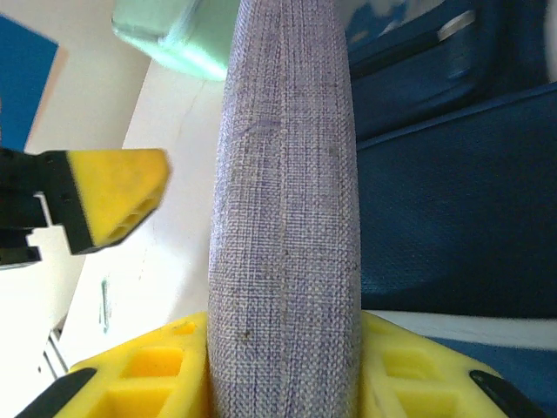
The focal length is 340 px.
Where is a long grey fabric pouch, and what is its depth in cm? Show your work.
Position in the image: (284, 199)
Edges: (214, 209), (359, 209)
Apparent size = 359 - 214 = 145 px
True size ≈ 2.9 cm
Depth = focal length * true size / apparent size = 340 * 2.9 / 145 = 6.8 cm
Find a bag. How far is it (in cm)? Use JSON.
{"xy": [452, 218], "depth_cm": 15.3}
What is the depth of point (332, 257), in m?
0.07
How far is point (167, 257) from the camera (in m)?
0.44
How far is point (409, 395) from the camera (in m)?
0.06
